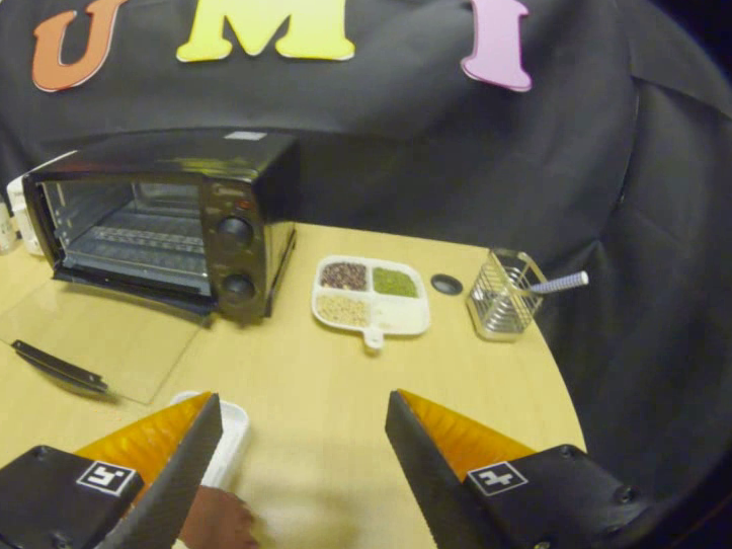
Going by depth from the camera, is the point at (x=432, y=478) the nearer one relative to the point at (x=194, y=86)?

yes

In terms of depth, which comes first from the camera: the point at (x=232, y=347) or the point at (x=508, y=134)? Reply in plain English.

The point at (x=232, y=347) is the nearer one.

Tell me the distance from the camera to the point at (x=339, y=135). Reply in plain English.

Roughly 23.1 inches from the viewpoint.

which is deeper the point at (x=335, y=137) or the point at (x=486, y=228)
Reply in plain English.

The point at (x=486, y=228) is further.

Work out how far the point at (x=339, y=135) is from the point at (x=508, y=134). Reply in plain English.

I get 14.6 inches.

If you stretched a string from the point at (x=432, y=478) straight to the point at (x=232, y=347), how long would it be? Reply in plain English.

Approximately 12.2 inches.

